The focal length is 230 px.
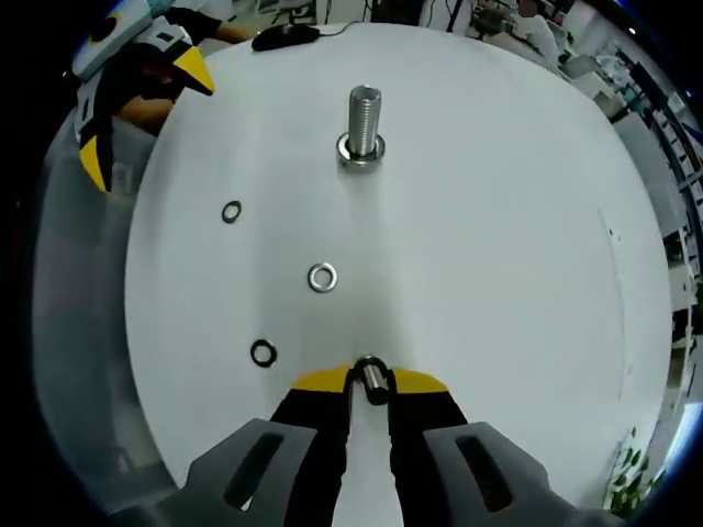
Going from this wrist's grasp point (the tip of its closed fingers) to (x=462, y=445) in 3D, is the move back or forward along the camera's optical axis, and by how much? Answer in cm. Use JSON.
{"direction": "back", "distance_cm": 7.8}

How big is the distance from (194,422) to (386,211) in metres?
0.224

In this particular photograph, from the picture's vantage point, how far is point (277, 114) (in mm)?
181

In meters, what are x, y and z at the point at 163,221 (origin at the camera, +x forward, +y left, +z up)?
(0.153, 0.179, 0.043)

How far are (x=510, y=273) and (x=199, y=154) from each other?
30.0cm

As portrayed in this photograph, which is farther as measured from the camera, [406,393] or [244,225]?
[244,225]

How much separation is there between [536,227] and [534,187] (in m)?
0.049

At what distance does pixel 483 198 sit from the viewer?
6.63 inches

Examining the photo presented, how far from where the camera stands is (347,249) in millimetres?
153

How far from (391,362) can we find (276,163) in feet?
0.565

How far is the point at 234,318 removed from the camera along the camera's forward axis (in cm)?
14.0

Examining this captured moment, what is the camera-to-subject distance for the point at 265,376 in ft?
0.434

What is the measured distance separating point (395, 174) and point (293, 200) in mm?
80

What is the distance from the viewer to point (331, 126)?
6.99 inches

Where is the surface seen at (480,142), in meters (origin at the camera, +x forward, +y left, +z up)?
(0.184, -0.119, 0.125)

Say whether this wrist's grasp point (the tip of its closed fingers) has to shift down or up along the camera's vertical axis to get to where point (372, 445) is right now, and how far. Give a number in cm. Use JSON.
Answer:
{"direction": "down", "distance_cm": 5.8}

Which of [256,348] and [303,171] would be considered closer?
[256,348]

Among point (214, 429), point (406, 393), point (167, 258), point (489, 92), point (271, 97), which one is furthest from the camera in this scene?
point (489, 92)

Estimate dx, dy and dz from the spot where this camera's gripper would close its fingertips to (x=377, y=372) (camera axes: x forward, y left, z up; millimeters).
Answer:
(1, -6, 1)

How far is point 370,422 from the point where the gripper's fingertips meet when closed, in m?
0.039

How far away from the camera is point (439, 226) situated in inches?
6.30

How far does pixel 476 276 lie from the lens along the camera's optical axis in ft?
0.503

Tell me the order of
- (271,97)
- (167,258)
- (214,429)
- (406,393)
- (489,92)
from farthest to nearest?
1. (489,92)
2. (271,97)
3. (167,258)
4. (214,429)
5. (406,393)

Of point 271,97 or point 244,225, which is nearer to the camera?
point 244,225

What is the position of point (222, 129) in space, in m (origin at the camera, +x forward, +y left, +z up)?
(0.177, 0.141, 0.143)

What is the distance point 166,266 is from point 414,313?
198 mm

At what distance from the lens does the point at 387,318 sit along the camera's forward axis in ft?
0.473
